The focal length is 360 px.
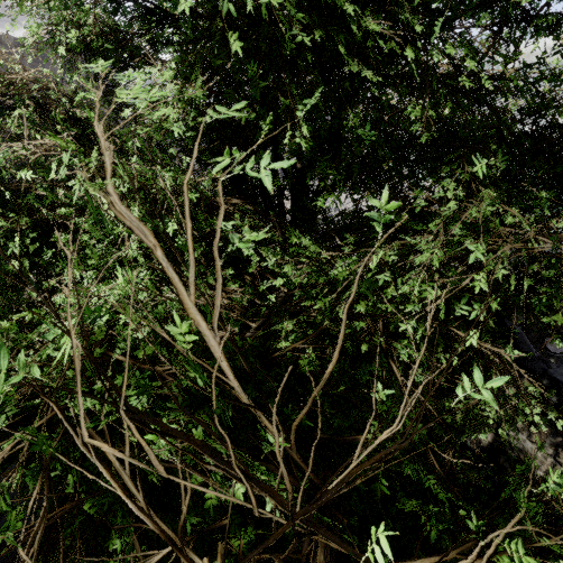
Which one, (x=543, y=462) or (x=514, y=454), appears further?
(x=514, y=454)

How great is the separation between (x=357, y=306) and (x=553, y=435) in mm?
4520

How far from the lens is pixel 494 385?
3.54 feet

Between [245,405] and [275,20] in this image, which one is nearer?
[245,405]

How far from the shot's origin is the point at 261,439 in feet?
4.94

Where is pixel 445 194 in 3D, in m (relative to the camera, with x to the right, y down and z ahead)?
(1.62, -0.87, 3.57)

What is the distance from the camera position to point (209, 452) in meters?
1.14

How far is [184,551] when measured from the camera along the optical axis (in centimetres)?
118

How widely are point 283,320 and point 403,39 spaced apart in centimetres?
247

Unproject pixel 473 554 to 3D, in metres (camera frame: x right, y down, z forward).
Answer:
(0.65, 0.92, 1.30)

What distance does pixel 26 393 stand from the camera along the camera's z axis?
1604 mm

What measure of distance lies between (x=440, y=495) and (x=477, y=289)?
1221mm

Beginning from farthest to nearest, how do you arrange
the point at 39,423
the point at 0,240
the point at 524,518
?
the point at 0,240, the point at 524,518, the point at 39,423

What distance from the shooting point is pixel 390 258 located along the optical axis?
3263 millimetres

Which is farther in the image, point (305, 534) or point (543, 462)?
point (543, 462)

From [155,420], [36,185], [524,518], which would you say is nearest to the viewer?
[155,420]

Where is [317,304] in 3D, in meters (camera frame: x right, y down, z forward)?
(0.31, 0.19, 3.15)

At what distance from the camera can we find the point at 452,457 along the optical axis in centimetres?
472

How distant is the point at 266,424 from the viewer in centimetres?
136

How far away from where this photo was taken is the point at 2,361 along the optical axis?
2.96ft

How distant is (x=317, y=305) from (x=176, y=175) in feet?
8.03

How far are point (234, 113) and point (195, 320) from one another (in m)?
0.81

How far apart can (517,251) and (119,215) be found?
3.08 metres
